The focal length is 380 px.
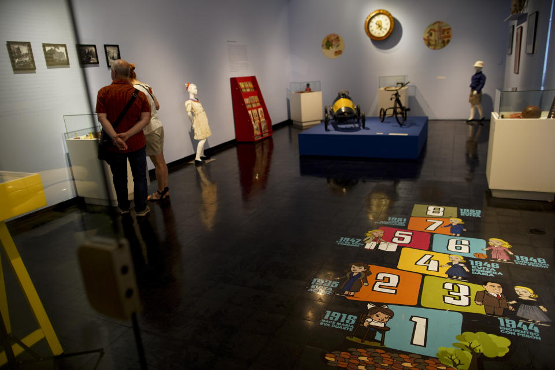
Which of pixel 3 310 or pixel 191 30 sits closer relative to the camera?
pixel 3 310

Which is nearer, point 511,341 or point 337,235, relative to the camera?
point 511,341

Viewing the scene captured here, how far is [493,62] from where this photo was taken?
10227 millimetres

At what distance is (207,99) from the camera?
8.59m

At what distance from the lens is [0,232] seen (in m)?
1.97

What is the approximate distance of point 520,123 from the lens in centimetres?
446

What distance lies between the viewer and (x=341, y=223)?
4242mm

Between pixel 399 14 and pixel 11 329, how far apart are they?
37.7 ft

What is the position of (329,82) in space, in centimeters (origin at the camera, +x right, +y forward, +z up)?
(170, 1228, 331)

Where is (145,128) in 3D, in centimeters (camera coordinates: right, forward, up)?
(-176, 507, 76)

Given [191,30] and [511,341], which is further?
[191,30]

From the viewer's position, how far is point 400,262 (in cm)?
333

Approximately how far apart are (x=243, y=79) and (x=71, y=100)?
5.33m

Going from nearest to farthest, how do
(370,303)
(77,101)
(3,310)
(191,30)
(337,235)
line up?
(3,310)
(370,303)
(337,235)
(77,101)
(191,30)

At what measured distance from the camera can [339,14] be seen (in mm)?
11609

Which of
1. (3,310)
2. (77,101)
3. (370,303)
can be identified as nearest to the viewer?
(3,310)

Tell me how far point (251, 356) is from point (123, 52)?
5.73 metres

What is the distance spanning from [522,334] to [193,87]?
6.45 m

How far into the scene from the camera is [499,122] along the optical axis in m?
4.54

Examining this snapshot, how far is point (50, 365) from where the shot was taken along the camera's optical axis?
231 cm

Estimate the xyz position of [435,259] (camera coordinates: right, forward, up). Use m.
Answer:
(1.39, 3.33, -0.66)

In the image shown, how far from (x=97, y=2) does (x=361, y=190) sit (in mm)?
4890

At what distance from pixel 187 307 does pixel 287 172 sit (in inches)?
155
